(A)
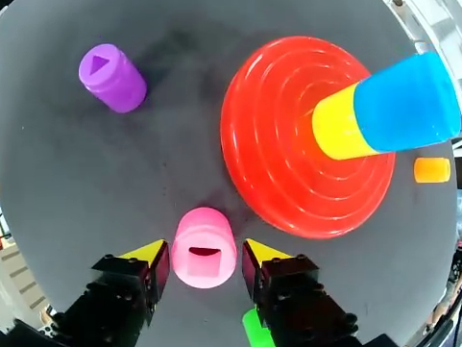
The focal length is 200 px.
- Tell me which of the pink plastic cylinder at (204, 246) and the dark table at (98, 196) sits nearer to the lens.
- The pink plastic cylinder.
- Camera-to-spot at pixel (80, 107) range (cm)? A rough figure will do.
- Approximately 13 cm.
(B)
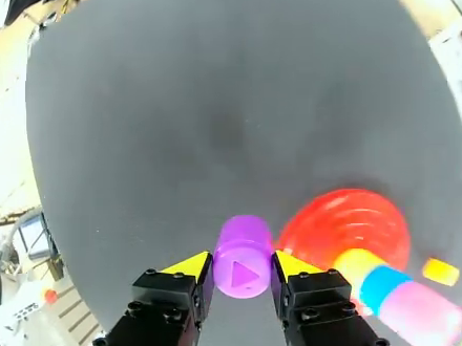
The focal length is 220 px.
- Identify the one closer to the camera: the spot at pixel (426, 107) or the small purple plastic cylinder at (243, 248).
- The small purple plastic cylinder at (243, 248).
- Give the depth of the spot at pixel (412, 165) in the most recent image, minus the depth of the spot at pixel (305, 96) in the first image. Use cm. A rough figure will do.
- 9 cm.
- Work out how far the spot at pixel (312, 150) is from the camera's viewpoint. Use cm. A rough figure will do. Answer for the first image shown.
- Approximately 13 cm.
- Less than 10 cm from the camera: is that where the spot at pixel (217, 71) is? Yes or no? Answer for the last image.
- No.
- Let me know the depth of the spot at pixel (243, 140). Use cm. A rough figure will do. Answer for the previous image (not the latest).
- Approximately 13 cm.
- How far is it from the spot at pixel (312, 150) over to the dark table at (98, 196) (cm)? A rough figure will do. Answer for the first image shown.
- Approximately 17 cm.
